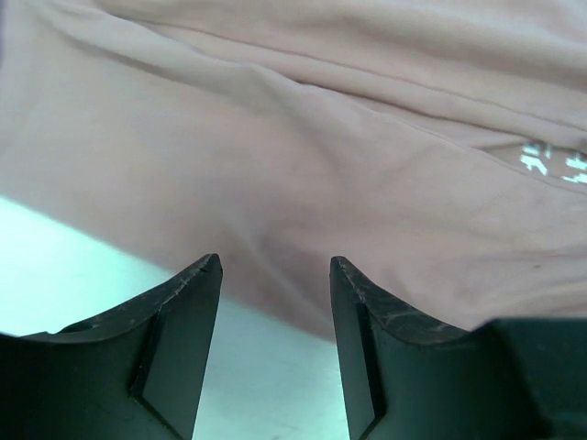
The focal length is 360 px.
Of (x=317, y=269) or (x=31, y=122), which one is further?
(x=31, y=122)

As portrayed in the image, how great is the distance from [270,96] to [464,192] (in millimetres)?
109

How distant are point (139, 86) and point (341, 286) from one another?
0.160 m

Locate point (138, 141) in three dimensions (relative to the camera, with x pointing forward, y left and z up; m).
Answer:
(0.196, 0.081, 0.045)

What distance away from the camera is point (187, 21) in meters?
0.195

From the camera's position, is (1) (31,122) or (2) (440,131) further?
(1) (31,122)

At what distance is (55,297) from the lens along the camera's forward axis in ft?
0.654

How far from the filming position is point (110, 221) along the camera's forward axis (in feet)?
0.646

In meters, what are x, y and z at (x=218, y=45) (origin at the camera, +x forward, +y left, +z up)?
(0.193, 0.037, 0.096)

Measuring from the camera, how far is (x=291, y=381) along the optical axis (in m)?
0.186

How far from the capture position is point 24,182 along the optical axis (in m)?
0.203

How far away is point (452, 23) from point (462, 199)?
0.090 metres

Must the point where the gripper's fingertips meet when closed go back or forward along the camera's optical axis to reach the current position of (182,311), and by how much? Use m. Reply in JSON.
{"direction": "back", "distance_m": 0.051}

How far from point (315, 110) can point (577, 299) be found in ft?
0.517

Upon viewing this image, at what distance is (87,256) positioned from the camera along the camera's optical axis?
0.649 ft

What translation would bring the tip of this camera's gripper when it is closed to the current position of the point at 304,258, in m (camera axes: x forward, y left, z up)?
(0.035, -0.014, -0.001)

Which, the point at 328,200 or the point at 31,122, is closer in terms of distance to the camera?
the point at 328,200

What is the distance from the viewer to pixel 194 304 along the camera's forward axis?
112mm

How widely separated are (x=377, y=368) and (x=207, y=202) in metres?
0.142

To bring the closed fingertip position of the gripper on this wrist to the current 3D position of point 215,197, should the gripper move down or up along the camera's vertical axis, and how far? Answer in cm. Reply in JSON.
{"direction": "up", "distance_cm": 3.0}

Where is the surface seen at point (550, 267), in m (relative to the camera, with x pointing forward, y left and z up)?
(0.170, -0.126, -0.021)

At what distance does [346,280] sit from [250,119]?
0.370 feet

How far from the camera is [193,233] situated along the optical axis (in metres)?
0.192

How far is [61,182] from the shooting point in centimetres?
20.0

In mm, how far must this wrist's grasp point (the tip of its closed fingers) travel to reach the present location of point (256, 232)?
42
